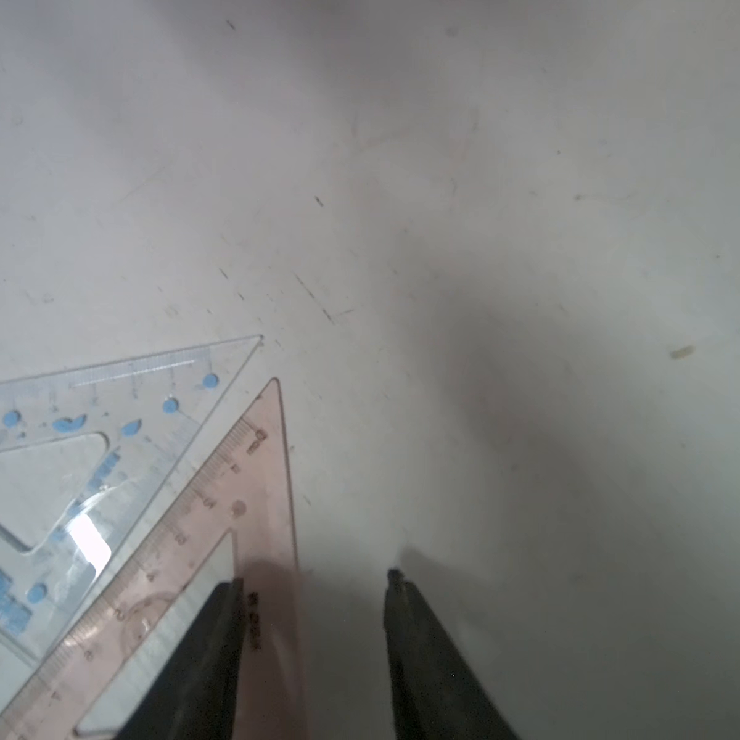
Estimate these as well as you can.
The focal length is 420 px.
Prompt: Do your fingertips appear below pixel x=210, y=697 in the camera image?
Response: No.

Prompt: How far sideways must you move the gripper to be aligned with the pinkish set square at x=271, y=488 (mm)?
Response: Around 11mm to the left.

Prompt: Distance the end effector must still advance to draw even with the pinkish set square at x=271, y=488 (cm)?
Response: Around 1.7cm to go.

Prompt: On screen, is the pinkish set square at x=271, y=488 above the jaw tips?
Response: Yes.

